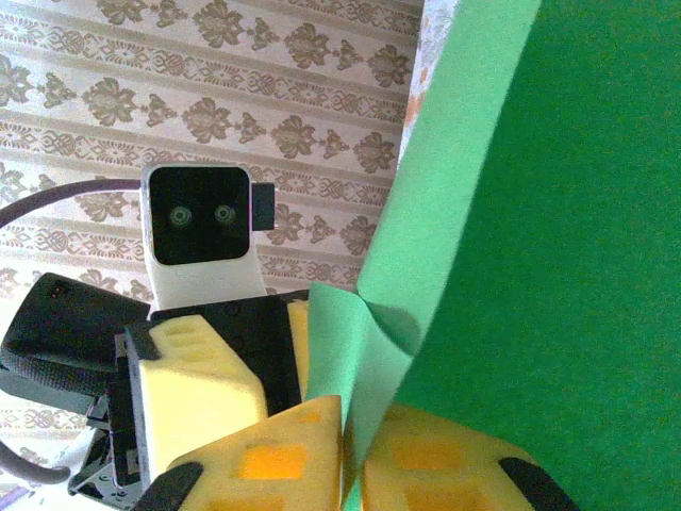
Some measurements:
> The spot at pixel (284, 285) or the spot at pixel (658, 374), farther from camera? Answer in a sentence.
The spot at pixel (284, 285) is further away.
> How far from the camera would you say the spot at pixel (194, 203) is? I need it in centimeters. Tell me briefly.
Approximately 17.4 centimetres.
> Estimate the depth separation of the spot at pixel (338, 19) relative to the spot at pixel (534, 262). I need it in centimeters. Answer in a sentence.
The spot at pixel (338, 19) is 55.3 centimetres farther back.
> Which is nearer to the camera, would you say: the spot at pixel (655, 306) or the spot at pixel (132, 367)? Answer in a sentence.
The spot at pixel (655, 306) is nearer the lens.
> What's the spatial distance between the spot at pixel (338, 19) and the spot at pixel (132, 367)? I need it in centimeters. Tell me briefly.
67.0 centimetres or so.
